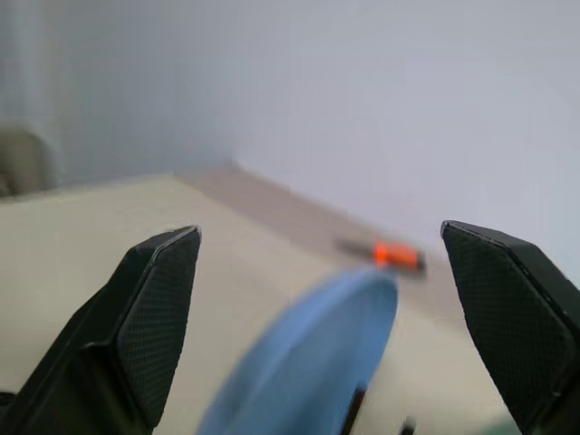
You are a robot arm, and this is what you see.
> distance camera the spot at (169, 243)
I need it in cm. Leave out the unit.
7.9
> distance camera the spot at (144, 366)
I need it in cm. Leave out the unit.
6.5
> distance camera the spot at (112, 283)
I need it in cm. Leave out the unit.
6.5
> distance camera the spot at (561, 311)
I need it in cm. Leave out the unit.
5.9
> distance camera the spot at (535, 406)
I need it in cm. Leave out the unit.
6.4
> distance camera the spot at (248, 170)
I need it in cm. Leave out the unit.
85.7
